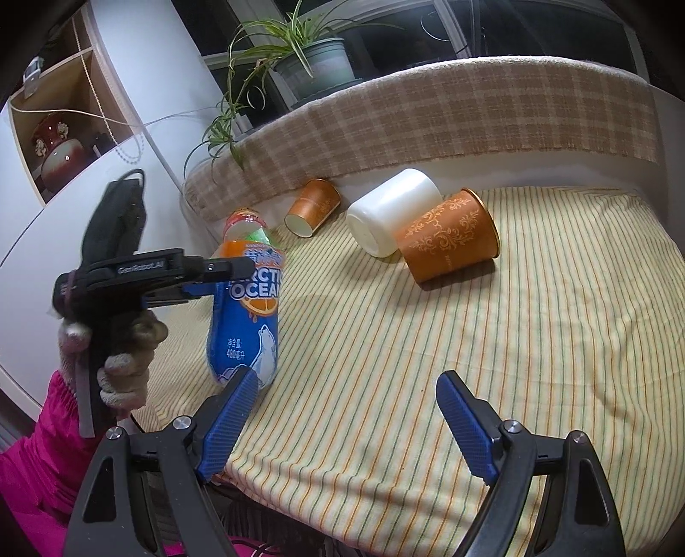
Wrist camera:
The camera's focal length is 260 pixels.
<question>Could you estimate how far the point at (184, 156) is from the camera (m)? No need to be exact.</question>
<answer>0.53</answer>
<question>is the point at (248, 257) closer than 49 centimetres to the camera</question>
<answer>Yep.</answer>
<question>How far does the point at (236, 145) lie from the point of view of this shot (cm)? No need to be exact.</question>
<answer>41</answer>
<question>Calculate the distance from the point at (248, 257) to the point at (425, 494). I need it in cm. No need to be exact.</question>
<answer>22</answer>
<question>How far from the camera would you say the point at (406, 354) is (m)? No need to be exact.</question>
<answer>0.21</answer>
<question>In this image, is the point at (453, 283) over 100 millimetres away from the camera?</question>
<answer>Yep.</answer>
